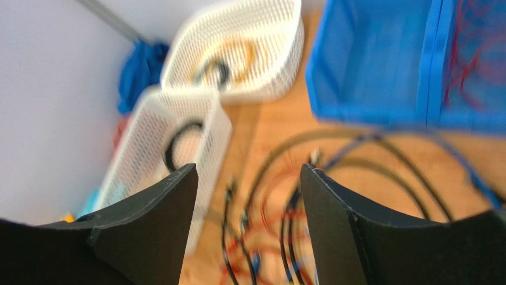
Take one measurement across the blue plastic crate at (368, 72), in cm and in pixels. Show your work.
True size ≈ 15.1 cm
Edges: (312, 52), (430, 64)
Size in the image = √((430 - 312)² + (64 - 52)²) = 119 px
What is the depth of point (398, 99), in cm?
38.9
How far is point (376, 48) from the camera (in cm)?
44.2
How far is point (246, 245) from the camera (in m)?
0.441
